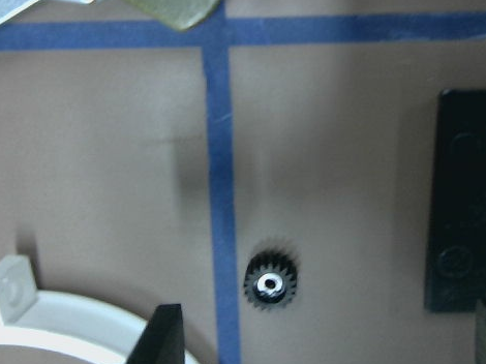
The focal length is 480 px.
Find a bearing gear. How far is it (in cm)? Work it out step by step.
Location: (271, 274)
Endpoints: (270, 250), (270, 308)
Size in pixels = 308 − 250 = 58 px
Physical size ≈ 2.3 cm
Depth = focal length × physical size ÷ size in pixels = 480 × 2.3 ÷ 58 = 19.0 cm
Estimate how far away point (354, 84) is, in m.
0.18
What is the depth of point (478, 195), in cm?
18.2
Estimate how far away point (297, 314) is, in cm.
20.6
